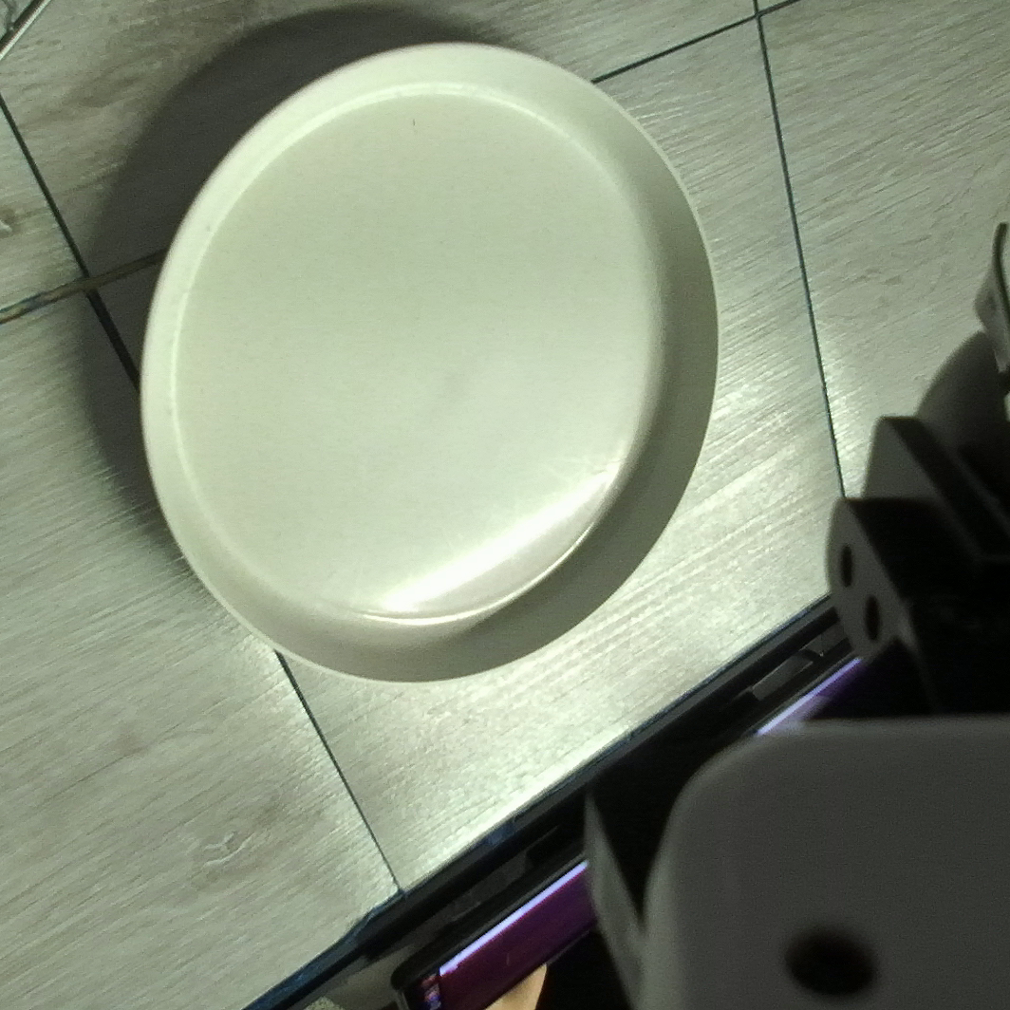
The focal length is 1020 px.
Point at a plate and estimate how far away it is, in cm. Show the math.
Position in the image: (412, 364)
Edge pixels: (335, 671), (525, 54)
Span in the image = sqrt((525 - 335)**2 + (671 - 54)**2) = 646 px
Physical span ~ 25.1 cm
Depth = focal length * physical span / span in the image = 1020 * 25.1 / 646 = 39.6 cm
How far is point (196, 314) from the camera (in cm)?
36.1
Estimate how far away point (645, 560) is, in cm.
50.9
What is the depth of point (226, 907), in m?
0.43
